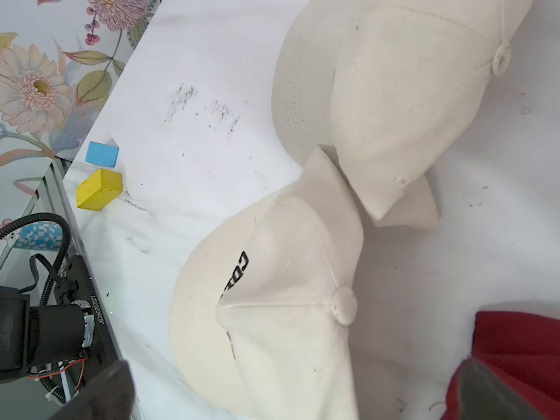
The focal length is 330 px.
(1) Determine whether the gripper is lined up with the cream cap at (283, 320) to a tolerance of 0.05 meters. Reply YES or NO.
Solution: YES.
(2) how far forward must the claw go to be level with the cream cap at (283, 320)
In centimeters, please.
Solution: The cream cap at (283, 320): 5.2 centimeters.
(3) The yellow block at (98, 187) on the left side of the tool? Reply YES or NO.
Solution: YES.
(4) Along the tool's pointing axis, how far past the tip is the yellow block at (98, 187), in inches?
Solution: 13.0 inches along the approach axis.
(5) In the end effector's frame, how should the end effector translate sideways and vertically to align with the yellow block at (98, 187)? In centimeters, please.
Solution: It's 26.1 centimeters left and 10.1 centimeters down.
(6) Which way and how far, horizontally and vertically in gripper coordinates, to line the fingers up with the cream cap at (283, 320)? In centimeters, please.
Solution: Move the gripper 0.6 centimeters left and 3.1 centimeters down.
